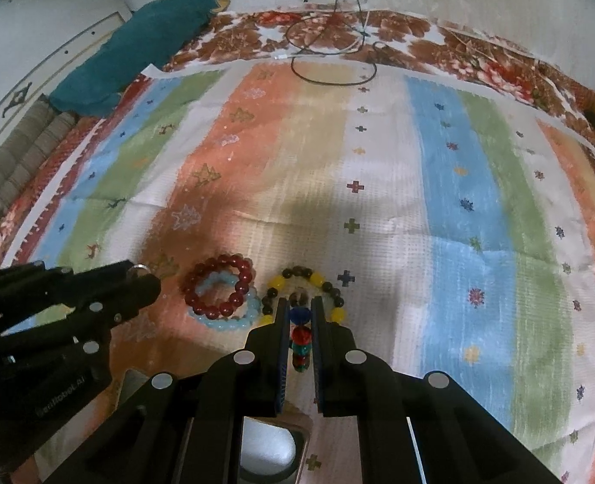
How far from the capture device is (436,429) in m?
0.049

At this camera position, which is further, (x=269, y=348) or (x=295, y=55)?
(x=295, y=55)

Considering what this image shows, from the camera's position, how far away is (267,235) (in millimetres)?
274

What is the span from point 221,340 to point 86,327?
0.513 ft

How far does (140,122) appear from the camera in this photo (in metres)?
0.425

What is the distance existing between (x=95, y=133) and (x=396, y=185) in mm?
628

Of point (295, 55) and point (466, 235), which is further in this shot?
point (295, 55)

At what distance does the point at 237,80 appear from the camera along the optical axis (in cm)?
44.8

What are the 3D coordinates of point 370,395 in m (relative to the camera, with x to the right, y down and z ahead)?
(0.020, 0.041, 0.061)

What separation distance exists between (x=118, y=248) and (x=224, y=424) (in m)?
0.306

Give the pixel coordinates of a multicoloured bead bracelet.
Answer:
[300,334]

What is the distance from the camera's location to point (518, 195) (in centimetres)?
27.3

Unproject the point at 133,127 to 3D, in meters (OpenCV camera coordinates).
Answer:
(-0.329, -0.228, 0.421)

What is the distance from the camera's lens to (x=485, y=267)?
0.750ft

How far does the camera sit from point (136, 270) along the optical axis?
5.67 inches

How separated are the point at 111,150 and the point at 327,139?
401mm

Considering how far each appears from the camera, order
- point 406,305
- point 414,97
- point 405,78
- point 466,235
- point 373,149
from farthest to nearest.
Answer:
point 405,78 > point 414,97 > point 373,149 > point 466,235 > point 406,305

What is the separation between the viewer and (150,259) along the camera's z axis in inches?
10.42
